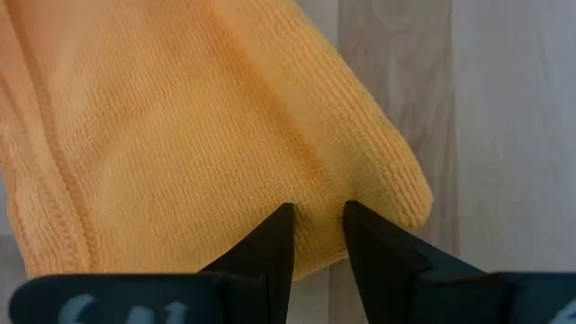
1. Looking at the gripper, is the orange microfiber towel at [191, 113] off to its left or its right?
left
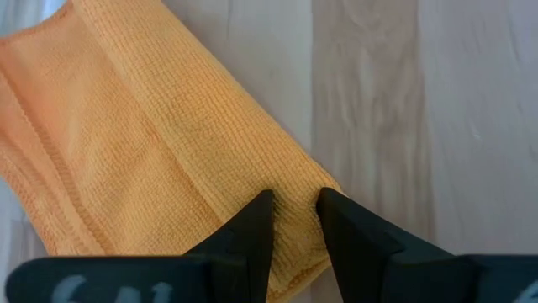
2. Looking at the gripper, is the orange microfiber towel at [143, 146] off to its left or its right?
left
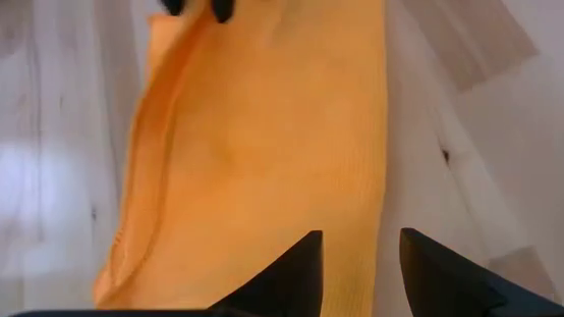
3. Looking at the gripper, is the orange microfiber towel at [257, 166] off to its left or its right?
left
